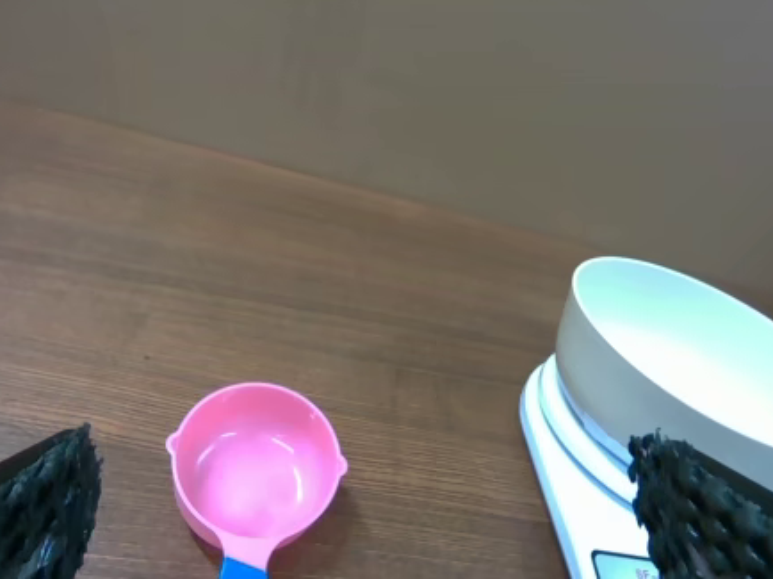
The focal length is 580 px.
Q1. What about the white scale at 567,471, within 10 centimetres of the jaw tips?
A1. No.

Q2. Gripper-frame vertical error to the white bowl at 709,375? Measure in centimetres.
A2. 17 centimetres down.

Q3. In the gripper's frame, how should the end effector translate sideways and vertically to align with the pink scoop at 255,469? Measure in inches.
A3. 2 inches left, 6 inches down.

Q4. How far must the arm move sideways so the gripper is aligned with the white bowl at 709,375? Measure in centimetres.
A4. 22 centimetres right.

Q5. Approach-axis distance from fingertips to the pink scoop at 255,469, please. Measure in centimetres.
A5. 13 centimetres.

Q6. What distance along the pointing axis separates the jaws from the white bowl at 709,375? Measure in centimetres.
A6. 24 centimetres.

